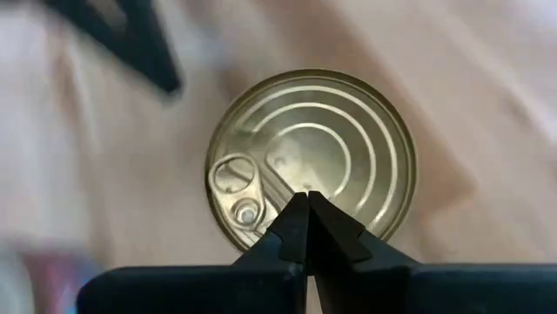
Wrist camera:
The vertical component of the can at pixel (312, 134)'s offset from the gripper axis, in the wrist image, is 2.3 centimetres up.
Moving straight along its axis, the tool tip reaches the level of the can at pixel (312, 134) after 2.1 centimetres.
